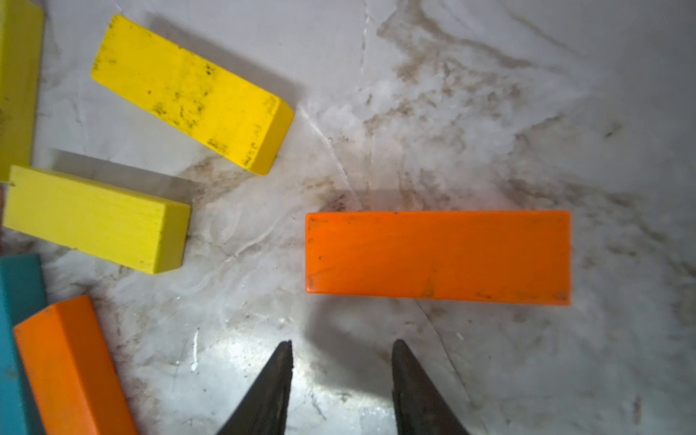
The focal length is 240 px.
To line the gripper up with the deep-orange block at (460, 256), it should move 3.9 cm to the right and 3.9 cm up.
The lateral move that lines the hand up with the yellow block at (221, 109) is 5.1 cm to the left.
In the plane at right angles to the fingers, the tool must move to align with the orange block at (71, 373) by 12.6 cm to the left and 2.3 cm down.
